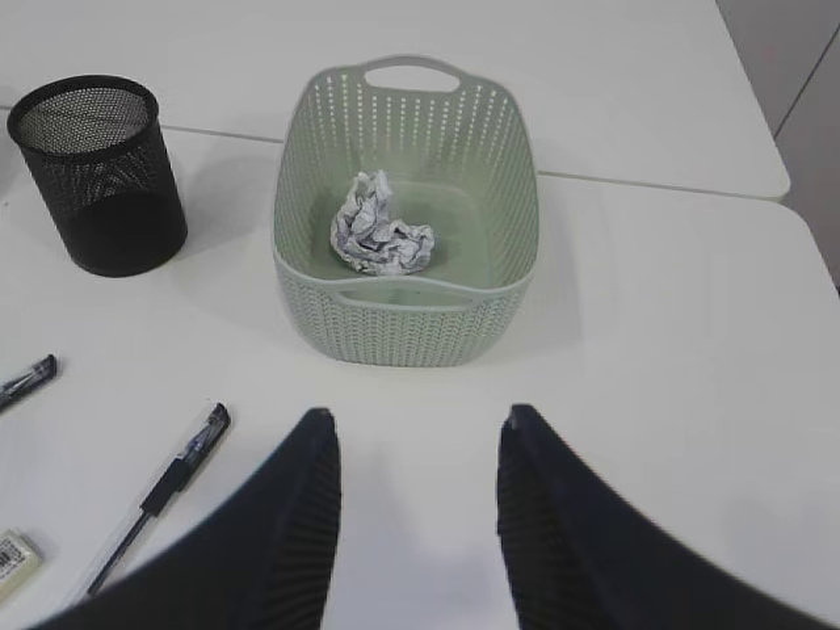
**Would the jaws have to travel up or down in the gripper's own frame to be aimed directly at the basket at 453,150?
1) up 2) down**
2

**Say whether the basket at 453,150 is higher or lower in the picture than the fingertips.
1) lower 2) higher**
2

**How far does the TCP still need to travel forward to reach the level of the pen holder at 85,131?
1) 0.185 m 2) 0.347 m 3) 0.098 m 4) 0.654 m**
2

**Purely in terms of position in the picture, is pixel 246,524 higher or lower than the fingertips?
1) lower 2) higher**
1

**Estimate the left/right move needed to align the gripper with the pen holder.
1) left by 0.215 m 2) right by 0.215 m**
1

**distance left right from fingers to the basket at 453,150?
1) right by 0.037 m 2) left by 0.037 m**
1

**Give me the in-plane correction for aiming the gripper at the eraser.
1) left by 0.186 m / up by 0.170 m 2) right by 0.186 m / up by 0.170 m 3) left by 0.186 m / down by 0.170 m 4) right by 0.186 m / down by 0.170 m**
3

